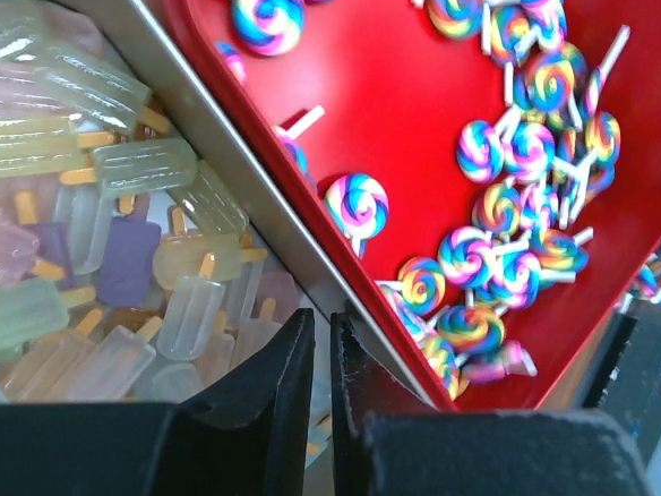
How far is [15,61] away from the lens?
4.27 inches

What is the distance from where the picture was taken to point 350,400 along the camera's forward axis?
76mm

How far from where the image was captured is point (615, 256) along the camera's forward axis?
0.652ft

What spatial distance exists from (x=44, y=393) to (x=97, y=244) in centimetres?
4.8

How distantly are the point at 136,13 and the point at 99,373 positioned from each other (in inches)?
4.10

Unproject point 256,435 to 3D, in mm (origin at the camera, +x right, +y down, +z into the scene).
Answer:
(-11, 29, 69)

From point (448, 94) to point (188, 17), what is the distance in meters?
0.128

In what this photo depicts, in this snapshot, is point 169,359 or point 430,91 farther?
point 430,91

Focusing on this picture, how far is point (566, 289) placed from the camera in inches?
7.86

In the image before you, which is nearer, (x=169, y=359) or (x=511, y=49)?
(x=169, y=359)

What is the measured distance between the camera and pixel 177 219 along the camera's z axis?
13.7cm

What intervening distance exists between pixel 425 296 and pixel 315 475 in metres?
0.090

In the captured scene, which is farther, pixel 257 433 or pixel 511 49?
pixel 511 49

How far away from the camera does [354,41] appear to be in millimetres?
160

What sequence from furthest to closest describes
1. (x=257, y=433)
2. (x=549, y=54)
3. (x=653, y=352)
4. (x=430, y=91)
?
(x=653, y=352)
(x=549, y=54)
(x=430, y=91)
(x=257, y=433)

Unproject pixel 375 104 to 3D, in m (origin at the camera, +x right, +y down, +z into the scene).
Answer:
(0.017, -0.055, 0.170)

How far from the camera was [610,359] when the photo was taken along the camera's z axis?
0.307 m

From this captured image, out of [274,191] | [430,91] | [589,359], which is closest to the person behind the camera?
[274,191]

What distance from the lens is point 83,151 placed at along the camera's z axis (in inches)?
4.76

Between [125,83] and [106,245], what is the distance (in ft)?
0.150

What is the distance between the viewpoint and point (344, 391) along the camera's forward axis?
81 millimetres

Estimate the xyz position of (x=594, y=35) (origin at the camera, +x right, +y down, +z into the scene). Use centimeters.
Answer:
(12.7, -10.2, 20.5)

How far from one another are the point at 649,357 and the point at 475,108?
266 mm
